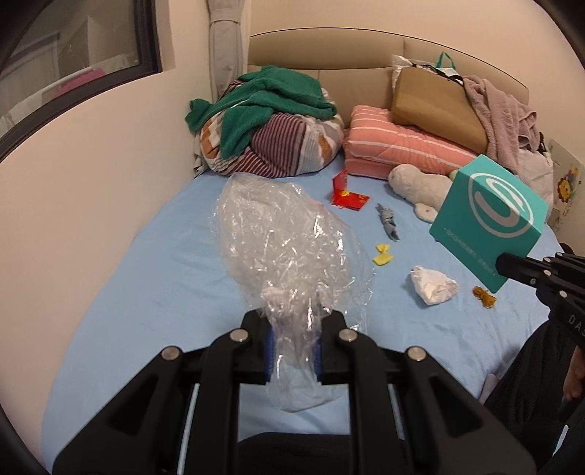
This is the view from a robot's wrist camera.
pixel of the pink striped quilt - x=398, y=145
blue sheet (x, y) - x=146, y=292
